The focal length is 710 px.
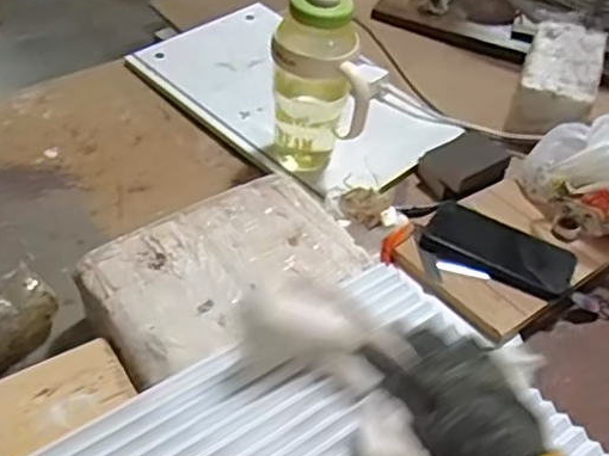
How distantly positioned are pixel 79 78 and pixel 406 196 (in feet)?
1.713

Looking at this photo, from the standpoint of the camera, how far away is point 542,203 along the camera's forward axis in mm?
892

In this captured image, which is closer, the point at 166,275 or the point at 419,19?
the point at 166,275

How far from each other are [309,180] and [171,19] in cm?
174.3

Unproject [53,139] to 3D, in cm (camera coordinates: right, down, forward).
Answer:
(-34.6, -12.2, 97.6)

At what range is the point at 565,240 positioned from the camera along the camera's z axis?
2.811 feet

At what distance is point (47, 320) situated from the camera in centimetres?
74.0

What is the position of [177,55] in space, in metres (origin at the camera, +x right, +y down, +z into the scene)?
(-0.199, -0.270, 1.113)

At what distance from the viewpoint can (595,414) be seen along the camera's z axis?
70.0 centimetres

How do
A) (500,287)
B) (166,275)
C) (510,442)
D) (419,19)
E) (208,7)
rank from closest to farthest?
(510,442) < (166,275) < (500,287) < (419,19) < (208,7)

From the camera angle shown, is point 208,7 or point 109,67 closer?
point 109,67

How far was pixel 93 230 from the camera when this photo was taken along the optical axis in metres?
0.875

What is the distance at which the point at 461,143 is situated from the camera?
1015 mm

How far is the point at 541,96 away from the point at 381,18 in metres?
0.358

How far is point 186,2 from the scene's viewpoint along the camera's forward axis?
2428 mm

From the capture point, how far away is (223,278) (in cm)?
70.2

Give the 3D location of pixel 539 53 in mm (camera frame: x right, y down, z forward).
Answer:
(350, -261, 1073)

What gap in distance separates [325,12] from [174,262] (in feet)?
1.112

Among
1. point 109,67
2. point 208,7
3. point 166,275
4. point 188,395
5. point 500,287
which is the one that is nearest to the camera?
point 188,395

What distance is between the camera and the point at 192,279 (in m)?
0.696

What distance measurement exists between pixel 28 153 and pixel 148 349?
422mm

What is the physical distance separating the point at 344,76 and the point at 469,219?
0.227 meters
